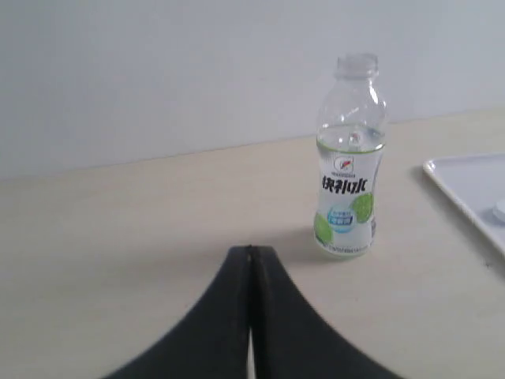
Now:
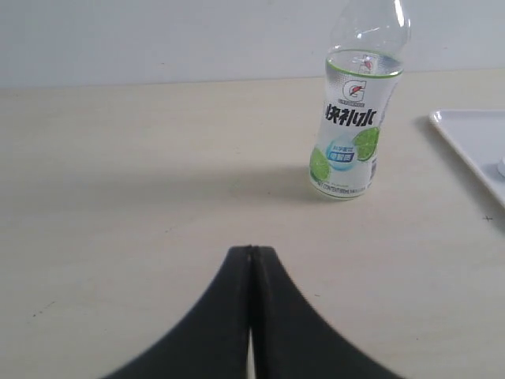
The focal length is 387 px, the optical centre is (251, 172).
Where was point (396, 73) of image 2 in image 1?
[380, 146]
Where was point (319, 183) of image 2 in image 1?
[325, 245]
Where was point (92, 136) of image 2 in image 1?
[114, 216]
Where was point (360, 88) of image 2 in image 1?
[349, 162]
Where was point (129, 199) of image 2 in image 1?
[151, 276]
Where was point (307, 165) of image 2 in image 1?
[311, 227]
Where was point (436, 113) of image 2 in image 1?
[430, 162]
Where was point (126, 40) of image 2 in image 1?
[139, 123]
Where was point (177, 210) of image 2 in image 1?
[195, 284]
